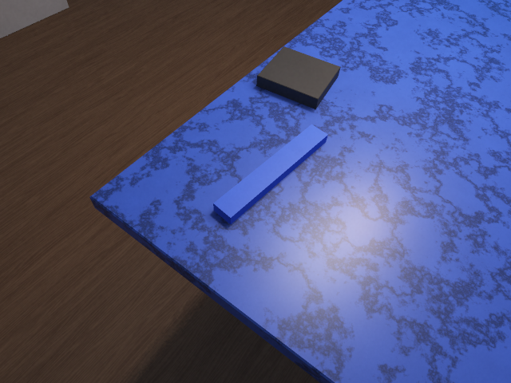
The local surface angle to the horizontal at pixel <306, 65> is 0 degrees.
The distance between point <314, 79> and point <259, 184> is 24.4 centimeters.
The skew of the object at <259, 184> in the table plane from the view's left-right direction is 47 degrees.
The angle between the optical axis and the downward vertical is 37 degrees.
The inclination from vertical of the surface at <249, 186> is 90 degrees.
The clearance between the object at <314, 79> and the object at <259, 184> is 5.4 centimeters.
